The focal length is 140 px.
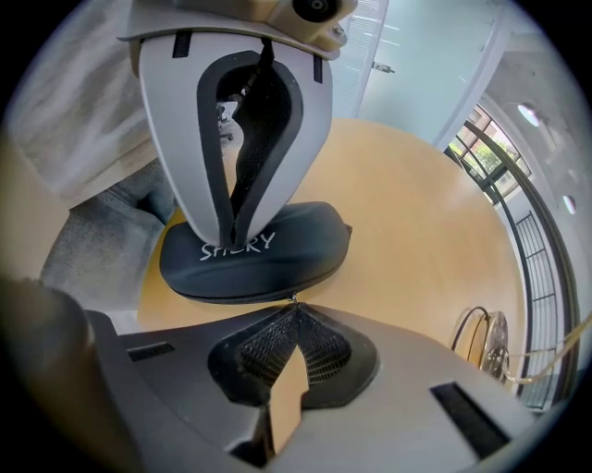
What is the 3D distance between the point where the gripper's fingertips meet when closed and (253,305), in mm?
39

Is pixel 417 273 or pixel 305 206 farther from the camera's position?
pixel 417 273

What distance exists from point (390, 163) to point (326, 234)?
0.818 feet

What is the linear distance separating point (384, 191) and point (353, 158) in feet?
0.279

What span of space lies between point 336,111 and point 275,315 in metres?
1.870

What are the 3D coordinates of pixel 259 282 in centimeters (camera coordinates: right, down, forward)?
(-2.5, 3.0, 8.6)

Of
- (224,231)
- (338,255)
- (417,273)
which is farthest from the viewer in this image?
(417,273)

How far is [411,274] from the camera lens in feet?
0.431

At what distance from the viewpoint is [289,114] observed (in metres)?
0.068

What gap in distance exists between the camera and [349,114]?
118.0cm

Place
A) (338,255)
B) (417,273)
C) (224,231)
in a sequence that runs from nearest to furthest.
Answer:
(224,231), (338,255), (417,273)

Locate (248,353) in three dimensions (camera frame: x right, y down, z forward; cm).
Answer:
(-1.8, 4.4, 4.2)

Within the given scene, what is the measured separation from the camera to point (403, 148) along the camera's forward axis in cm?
26.7

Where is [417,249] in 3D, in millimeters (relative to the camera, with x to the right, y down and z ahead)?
(152, 17, 145)

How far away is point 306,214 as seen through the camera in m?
0.100

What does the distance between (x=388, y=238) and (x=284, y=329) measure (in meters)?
0.150

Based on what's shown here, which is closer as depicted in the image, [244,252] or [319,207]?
[244,252]

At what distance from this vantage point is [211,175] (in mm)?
63

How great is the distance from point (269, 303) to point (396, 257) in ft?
0.478

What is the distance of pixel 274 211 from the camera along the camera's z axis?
93 millimetres

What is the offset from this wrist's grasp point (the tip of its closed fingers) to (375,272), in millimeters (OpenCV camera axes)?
(87, -15, 26)

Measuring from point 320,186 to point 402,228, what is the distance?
4.90 inches

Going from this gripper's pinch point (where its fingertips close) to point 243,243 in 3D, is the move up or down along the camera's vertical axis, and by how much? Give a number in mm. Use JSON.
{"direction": "up", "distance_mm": 48}

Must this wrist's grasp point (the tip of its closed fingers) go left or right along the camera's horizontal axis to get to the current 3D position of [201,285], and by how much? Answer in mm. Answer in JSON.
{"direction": "left", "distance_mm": 56}

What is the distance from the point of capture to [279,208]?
95mm

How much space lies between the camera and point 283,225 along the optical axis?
0.303ft

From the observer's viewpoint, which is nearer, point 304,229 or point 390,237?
point 304,229
